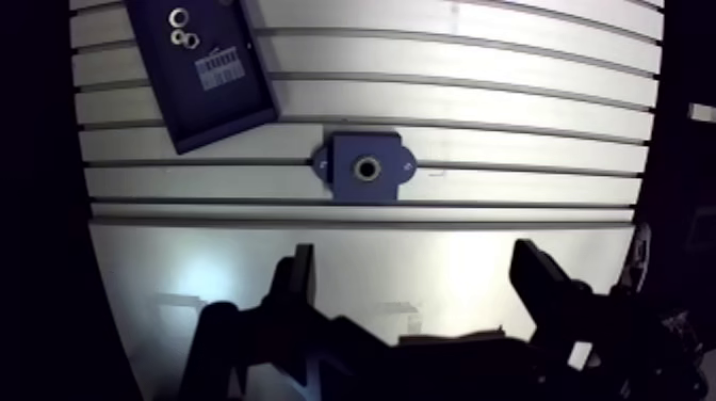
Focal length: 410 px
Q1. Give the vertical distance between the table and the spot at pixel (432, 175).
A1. It's 0.0 inches up.

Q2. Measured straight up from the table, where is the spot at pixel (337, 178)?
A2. It's 0.9 inches up.

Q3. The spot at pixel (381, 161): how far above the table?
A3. It's 0.9 inches up.

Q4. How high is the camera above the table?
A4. The camera is at 18.1 inches.

